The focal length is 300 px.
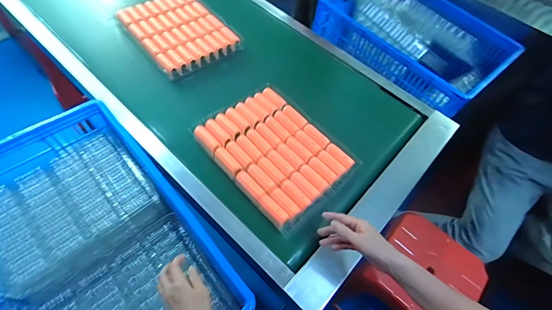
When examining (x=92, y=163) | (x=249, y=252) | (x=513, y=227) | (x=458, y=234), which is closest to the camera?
(x=249, y=252)

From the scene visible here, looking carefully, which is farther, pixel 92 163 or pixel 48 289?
pixel 92 163

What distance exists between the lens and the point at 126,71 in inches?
33.35

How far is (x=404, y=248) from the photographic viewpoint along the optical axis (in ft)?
2.767

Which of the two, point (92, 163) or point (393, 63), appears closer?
point (92, 163)

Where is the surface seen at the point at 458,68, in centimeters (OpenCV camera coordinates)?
(70.3, -33.5, 114.0)

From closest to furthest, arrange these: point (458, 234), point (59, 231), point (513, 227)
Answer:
point (59, 231), point (513, 227), point (458, 234)

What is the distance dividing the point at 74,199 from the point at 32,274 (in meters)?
0.174

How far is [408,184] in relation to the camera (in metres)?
1.140

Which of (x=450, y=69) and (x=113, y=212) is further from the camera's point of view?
(x=450, y=69)

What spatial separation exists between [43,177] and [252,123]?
54.7 centimetres

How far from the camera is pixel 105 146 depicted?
80.6 cm

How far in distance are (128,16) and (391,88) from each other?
864mm

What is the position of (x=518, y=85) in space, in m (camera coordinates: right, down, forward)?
(0.838, -0.241, 1.024)

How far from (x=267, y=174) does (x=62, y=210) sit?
0.495 m

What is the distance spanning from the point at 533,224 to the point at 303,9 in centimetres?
127.2

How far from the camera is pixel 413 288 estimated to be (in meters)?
0.471

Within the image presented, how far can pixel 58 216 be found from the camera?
696mm

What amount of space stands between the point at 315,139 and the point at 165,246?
456 mm

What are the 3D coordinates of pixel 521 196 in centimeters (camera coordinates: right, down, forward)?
(77.3, 12.9, 92.9)

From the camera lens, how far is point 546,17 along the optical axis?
1.164m

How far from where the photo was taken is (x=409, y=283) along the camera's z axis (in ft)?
1.555

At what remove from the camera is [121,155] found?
0.807 meters
